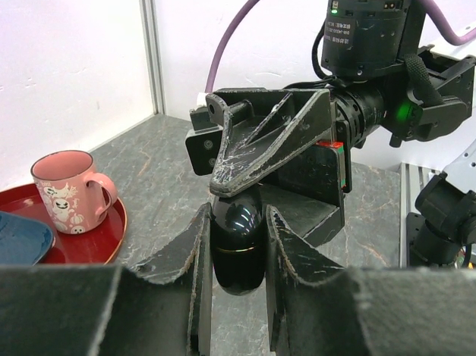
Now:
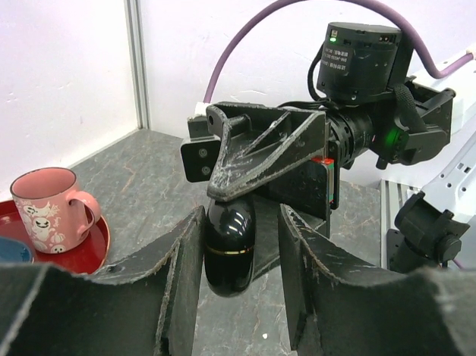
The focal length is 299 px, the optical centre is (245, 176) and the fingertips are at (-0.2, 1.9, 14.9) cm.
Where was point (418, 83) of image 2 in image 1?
[436, 52]
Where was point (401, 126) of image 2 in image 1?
[414, 100]
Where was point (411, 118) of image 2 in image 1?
[425, 91]
